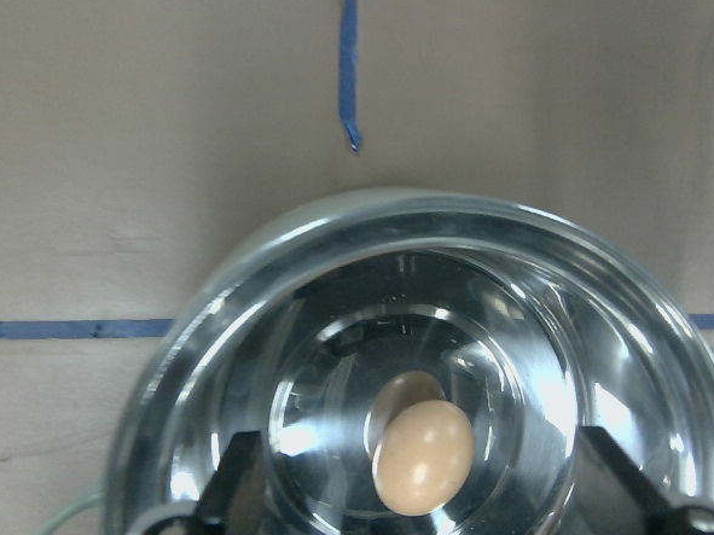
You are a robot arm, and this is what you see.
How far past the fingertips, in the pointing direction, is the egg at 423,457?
10 cm.
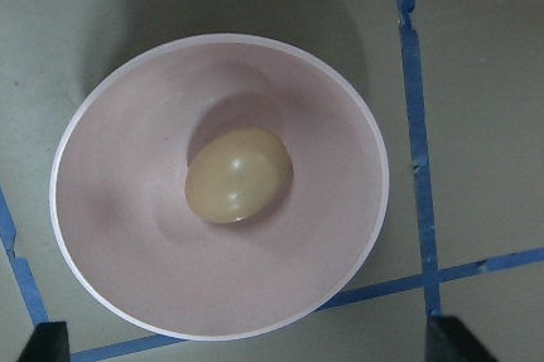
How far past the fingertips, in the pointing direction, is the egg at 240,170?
13 cm.
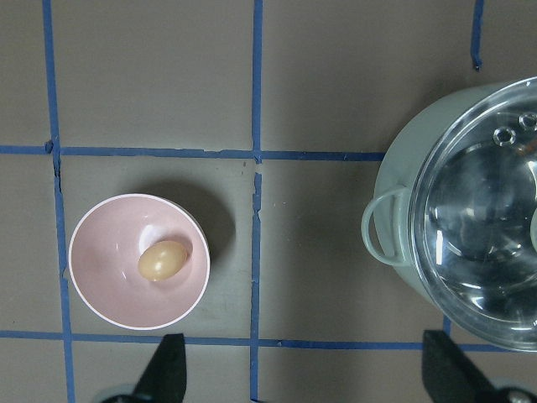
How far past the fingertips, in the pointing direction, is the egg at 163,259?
28 cm.
